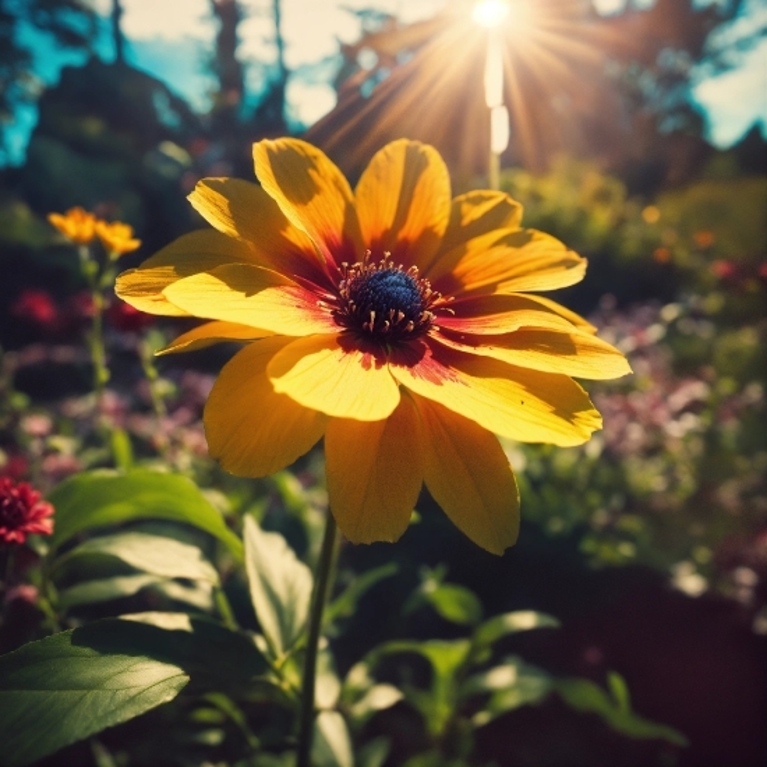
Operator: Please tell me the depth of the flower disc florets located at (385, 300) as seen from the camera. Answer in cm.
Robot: 18.0
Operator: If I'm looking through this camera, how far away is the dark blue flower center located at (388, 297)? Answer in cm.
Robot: 18.1
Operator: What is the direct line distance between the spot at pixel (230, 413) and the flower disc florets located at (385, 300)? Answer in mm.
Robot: 44
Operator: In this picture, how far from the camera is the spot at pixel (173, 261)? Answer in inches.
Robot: 6.6
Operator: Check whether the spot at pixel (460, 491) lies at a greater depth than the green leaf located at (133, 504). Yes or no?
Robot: No
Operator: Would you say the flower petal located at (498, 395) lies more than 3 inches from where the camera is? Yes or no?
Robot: Yes
